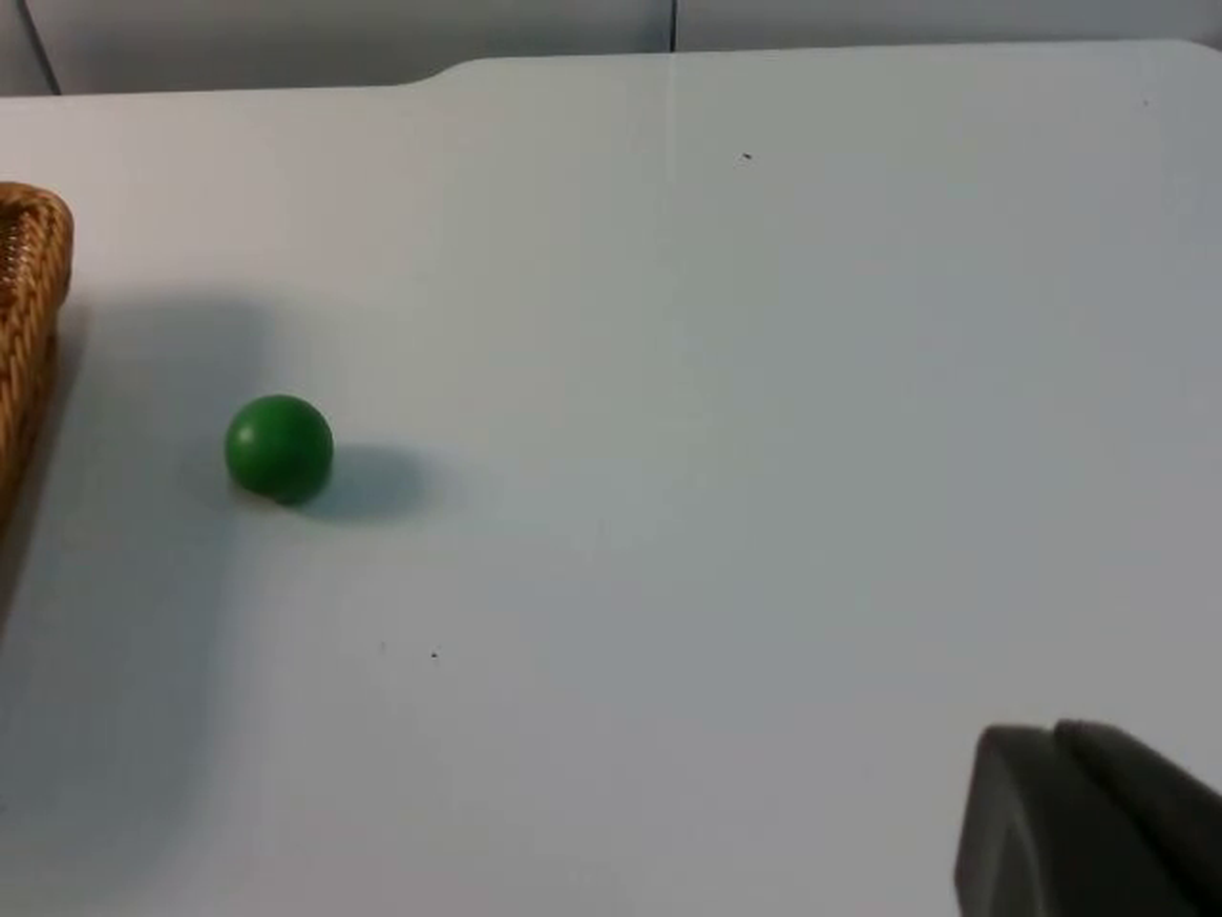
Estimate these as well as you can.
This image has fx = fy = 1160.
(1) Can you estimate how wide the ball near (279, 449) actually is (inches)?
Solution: ~1.7 inches
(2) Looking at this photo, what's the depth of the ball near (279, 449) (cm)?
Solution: ~46.2 centimetres
